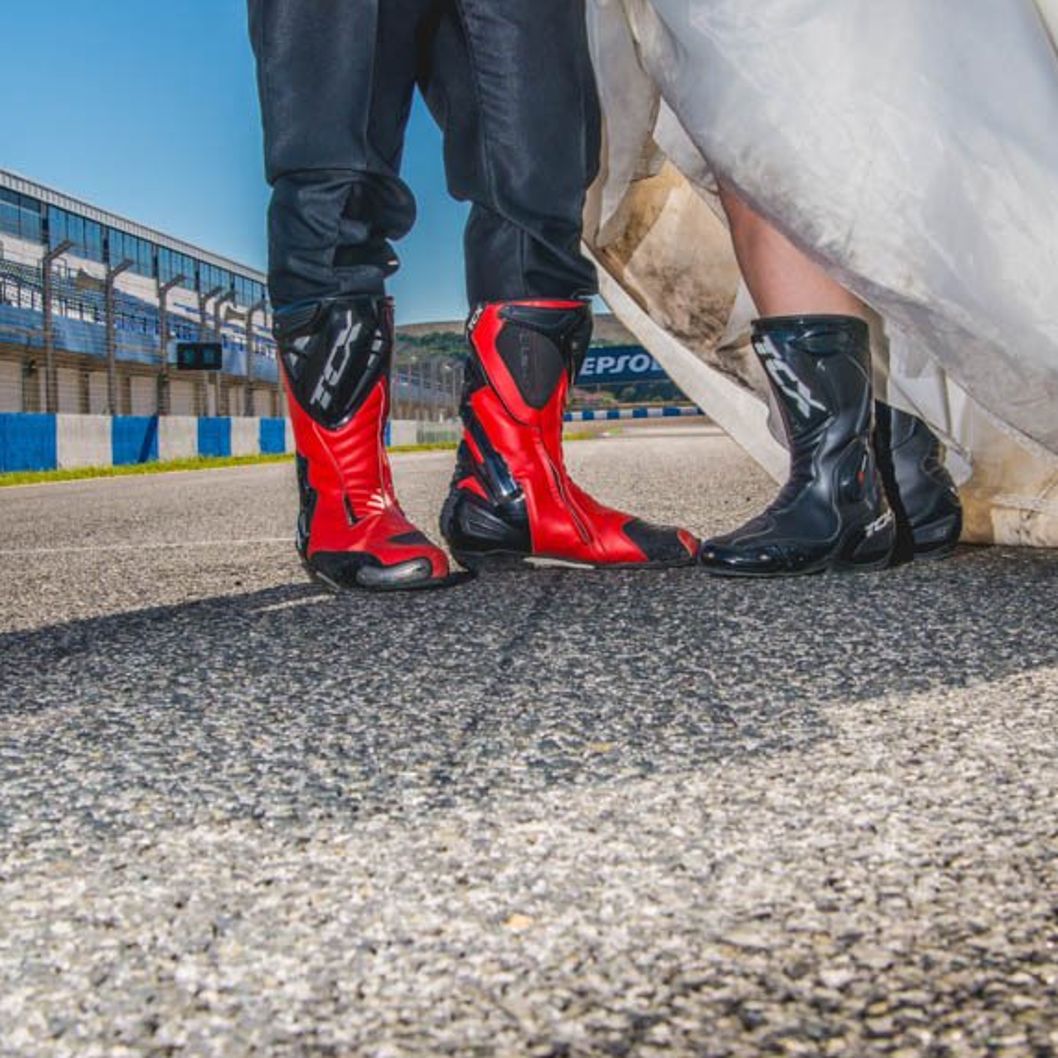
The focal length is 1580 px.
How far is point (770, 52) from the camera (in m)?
1.679
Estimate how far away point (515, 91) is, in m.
1.834
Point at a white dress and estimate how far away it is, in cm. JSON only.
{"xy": [931, 126], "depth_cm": 164.0}
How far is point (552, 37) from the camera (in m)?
1.849
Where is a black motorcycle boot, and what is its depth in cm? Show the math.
Location: (818, 457)
Edges: (809, 572), (829, 315)
Span in the image = √((829 − 809)² + (572 − 315)²) = 258 px
True span ≈ 29.0 cm
Depth = focal length × true span ÷ span in the image = 1580 × 29.0 ÷ 258 = 177.6 cm
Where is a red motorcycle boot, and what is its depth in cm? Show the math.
Location: (350, 450)
Edges: (322, 302), (374, 590)
Span in the image = √((374 − 322)² + (590 − 302)²) = 293 px
True span ≈ 33.9 cm
Depth = focal length × true span ÷ span in the image = 1580 × 33.9 ÷ 293 = 182.8 cm
